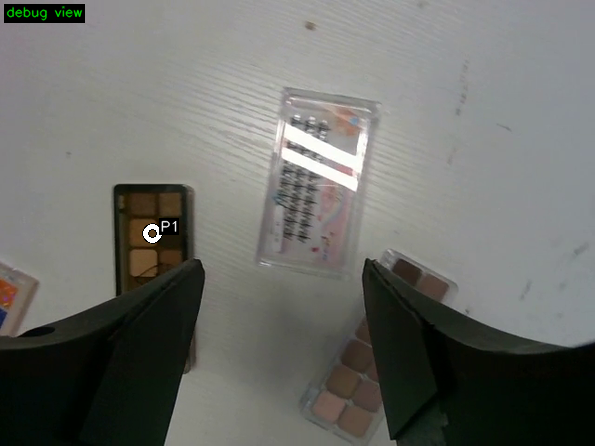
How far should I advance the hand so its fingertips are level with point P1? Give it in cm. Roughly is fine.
7 centimetres
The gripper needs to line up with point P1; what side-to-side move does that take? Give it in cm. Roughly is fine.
left 9 centimetres
